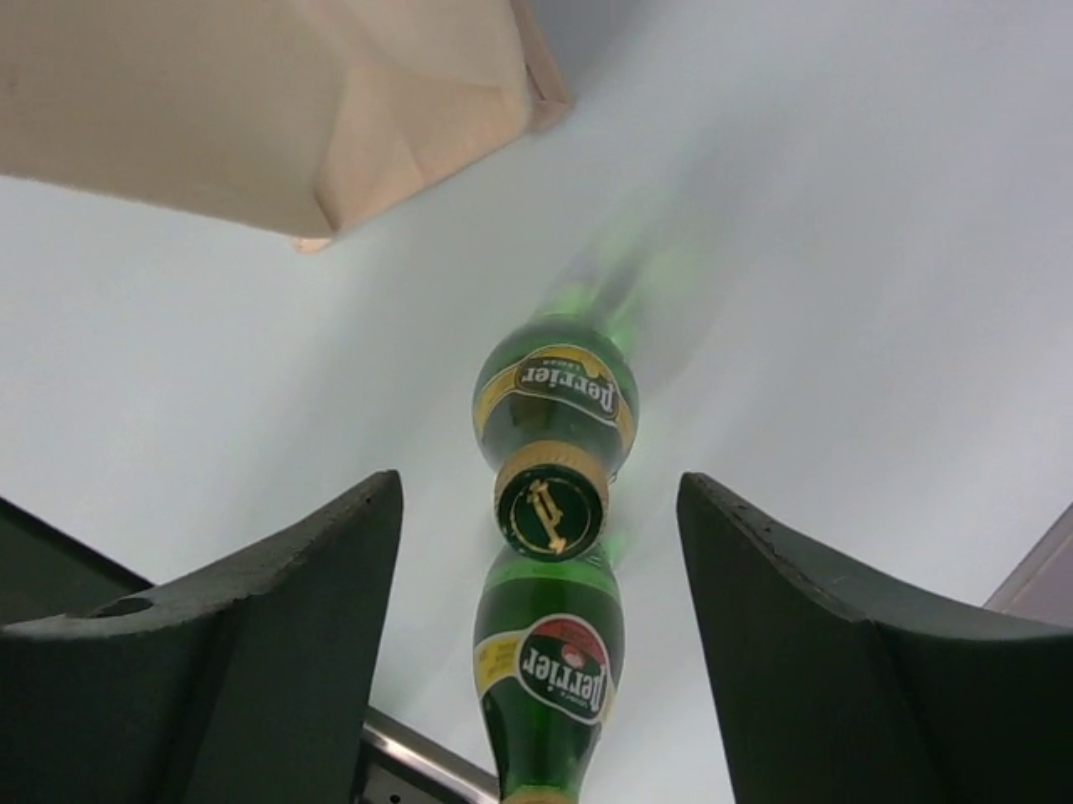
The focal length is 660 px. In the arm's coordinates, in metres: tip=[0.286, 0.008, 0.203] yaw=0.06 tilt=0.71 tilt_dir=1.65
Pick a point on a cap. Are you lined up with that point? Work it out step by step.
Cap: pixel (549, 484)
Going straight down, the gripper lands at: (539, 474)
Offset right in the image ~ 0.003 m
Offset up in the image ~ -0.003 m
Image right, in the arm's axes = (cos(yaw), sin(yaw)) = (cos(0.06), sin(0.06)) = (0.998, 0.060)
Image up, in the arm's axes = (-sin(yaw), cos(yaw)) = (-0.060, 0.998)
Move = offset right * image right + offset up * image up = 0.003 * (0.998, 0.060) + (-0.003) * (-0.060, 0.998) = (0.003, -0.003) m
New position = tip + move = (0.286, 0.008) + (0.003, -0.003) = (0.289, 0.005) m
Distance to move = sqrt(0.003**2 + (-0.003)**2) = 0.004 m
Lined up (within 0.02 m)? 0.004 < 0.02, so yes
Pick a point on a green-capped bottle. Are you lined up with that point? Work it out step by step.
Green-capped bottle: pixel (549, 632)
Going straight down, the gripper lands at: (539, 474)
Offset right in the image ~ 0.002 m
Offset up in the image ~ -0.085 m
Image right, in the arm's axes = (cos(yaw), sin(yaw)) = (cos(0.06), sin(0.06)) = (0.998, 0.060)
Image up, in the arm's axes = (-sin(yaw), cos(yaw)) = (-0.060, 0.998)
Move = offset right * image right + offset up * image up = 0.002 * (0.998, 0.060) + (-0.085) * (-0.060, 0.998) = (0.007, -0.085) m
New position = tip + move = (0.286, 0.008) + (0.007, -0.085) = (0.293, -0.077) m
Distance to move = sqrt(0.007**2 + (-0.085)**2) = 0.085 m
Lined up (within 0.02 m)? 0.085 >= 0.02, so no
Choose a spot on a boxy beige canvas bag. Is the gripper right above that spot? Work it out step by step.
Boxy beige canvas bag: pixel (280, 116)
Going straight down, the gripper lands at: (539, 474)
Offset right in the image ~ -0.095 m
Offset up in the image ~ 0.105 m
Image right, in the arm's axes = (cos(yaw), sin(yaw)) = (cos(0.06), sin(0.06)) = (0.998, 0.060)
Image up, in the arm's axes = (-sin(yaw), cos(yaw)) = (-0.060, 0.998)
Move = offset right * image right + offset up * image up = -0.095 * (0.998, 0.060) + 0.105 * (-0.060, 0.998) = (-0.101, 0.099) m
New position = tip + move = (0.286, 0.008) + (-0.101, 0.099) = (0.185, 0.107) m
Distance to move = sqrt((-0.101)**2 + 0.099**2) = 0.141 m
Lined up (within 0.02 m)? 0.141 >= 0.02, so no
